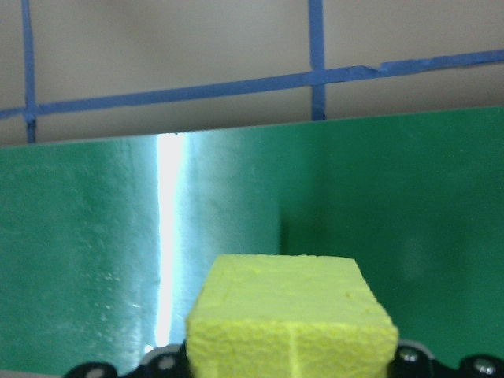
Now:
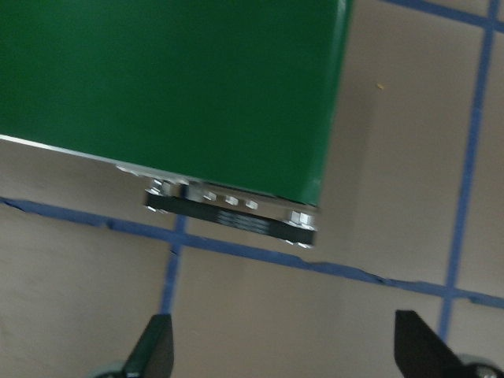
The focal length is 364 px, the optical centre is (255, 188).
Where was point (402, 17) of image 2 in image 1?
out of view
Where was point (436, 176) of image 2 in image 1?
out of view
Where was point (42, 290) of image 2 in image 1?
out of view
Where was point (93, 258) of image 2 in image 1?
out of view
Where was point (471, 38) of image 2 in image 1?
out of view
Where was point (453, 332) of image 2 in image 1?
out of view
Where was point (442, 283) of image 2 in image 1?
out of view
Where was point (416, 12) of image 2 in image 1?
out of view
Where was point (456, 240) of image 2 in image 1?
out of view
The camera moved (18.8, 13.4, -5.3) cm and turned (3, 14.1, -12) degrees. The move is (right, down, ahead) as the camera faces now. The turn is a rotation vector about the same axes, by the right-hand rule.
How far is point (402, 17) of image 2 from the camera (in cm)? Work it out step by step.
In image 1: out of view, so can't triangulate
Estimated depth ≈ 33.4 cm
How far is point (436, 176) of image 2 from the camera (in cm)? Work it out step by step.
In image 1: out of view, so can't triangulate
Estimated depth ≈ 33.2 cm
